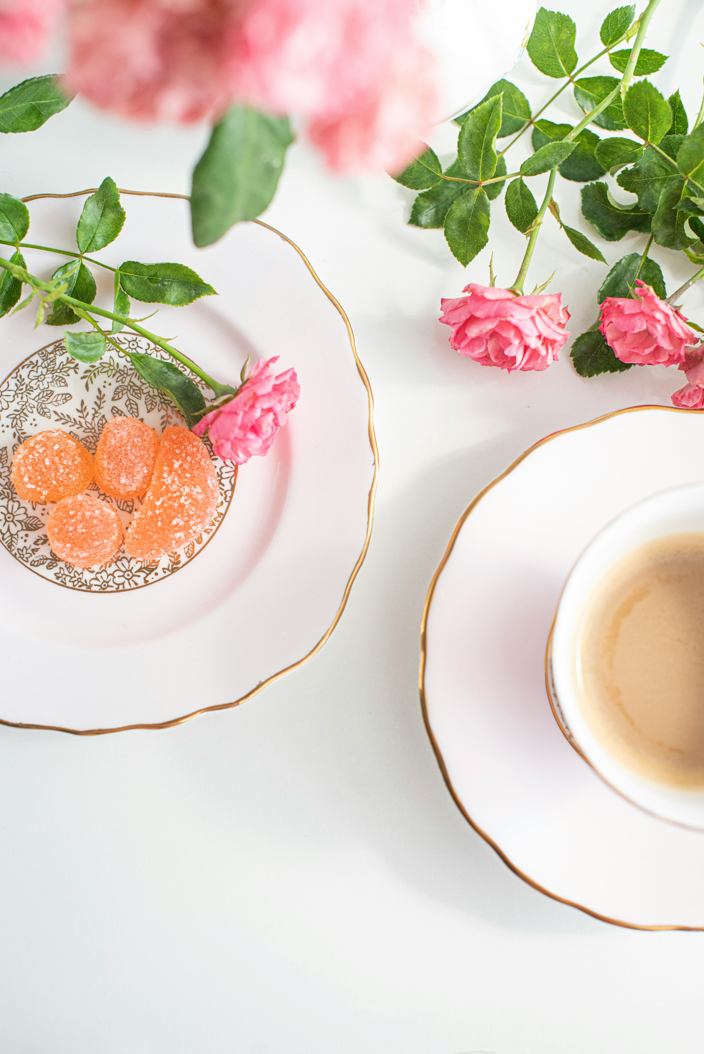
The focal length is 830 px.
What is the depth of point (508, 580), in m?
0.237
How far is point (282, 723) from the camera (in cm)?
25.7
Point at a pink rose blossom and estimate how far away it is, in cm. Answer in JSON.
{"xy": [507, 327], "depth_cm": 22.5}
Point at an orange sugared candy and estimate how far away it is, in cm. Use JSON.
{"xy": [174, 498], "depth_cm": 23.8}
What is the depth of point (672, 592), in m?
0.237
